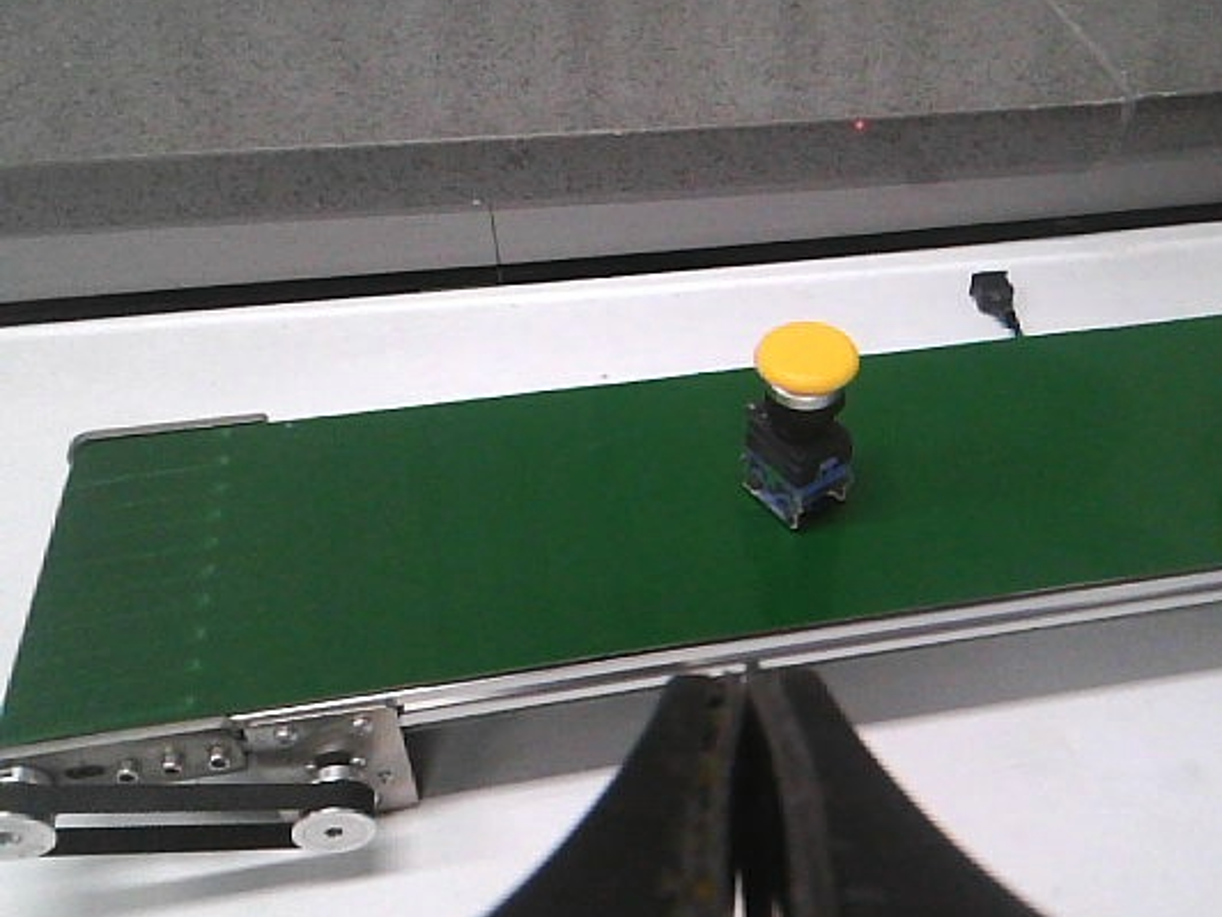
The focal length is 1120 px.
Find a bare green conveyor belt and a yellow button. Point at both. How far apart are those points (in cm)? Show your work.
Bare green conveyor belt: pixel (258, 566), depth ≈ 42.0 cm
Yellow button: pixel (809, 359), depth ≈ 38.9 cm
Gap in the image plane ≈ 21.6 cm
Depth gap = 42.0 - 38.9 = 3.1 cm
Straight-line distance = √(gap in the image plane² + depth gap²) = √(21.6² + 3.1²) = 21.8 cm
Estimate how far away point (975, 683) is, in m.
0.47
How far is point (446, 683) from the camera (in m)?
0.39
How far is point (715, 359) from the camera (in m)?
0.62
